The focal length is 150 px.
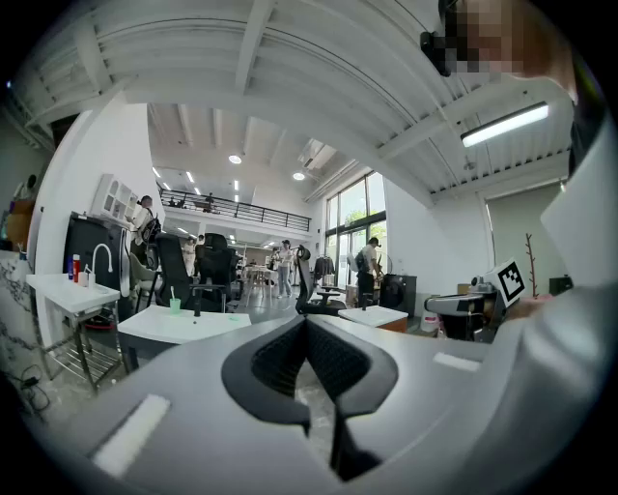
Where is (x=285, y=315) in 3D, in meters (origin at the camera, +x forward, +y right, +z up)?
(2.356, -0.336, -1.237)

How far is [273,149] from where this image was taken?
575.7 centimetres

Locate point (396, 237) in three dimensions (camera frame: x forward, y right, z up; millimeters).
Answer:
(3357, 2348, 181)

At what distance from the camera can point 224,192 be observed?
7196 mm

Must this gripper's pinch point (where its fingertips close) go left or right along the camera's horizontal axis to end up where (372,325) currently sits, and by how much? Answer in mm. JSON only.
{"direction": "right", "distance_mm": 499}

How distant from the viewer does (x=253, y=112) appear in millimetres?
1130

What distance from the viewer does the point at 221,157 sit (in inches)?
228.25

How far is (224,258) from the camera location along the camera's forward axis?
1.475 metres

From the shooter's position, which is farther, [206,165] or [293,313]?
[206,165]

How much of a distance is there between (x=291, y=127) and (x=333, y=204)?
5720mm

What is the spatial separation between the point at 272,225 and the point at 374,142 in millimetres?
5644

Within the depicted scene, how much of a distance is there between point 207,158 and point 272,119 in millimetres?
6684

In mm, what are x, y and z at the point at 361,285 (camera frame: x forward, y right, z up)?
(2745, 1142, -831)

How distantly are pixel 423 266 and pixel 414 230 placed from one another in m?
0.856

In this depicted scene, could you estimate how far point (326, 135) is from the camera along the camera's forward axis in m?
1.425

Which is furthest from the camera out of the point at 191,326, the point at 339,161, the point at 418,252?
the point at 339,161

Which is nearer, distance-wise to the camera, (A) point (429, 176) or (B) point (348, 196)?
(A) point (429, 176)

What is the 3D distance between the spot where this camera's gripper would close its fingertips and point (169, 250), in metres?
1.157

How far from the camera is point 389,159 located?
169.4cm

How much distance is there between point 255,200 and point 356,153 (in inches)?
242.14

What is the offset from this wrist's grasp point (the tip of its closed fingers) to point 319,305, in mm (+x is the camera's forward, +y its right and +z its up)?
(1406, 150, -612)

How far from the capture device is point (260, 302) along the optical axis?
3.053 metres

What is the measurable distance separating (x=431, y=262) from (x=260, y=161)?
7.801 metres

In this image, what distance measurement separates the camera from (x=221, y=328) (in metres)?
0.691

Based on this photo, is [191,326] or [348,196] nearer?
[191,326]

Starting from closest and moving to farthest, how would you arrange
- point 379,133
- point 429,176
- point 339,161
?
point 379,133, point 429,176, point 339,161

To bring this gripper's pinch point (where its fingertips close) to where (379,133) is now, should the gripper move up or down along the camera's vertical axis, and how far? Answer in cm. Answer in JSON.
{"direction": "up", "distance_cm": 149.5}
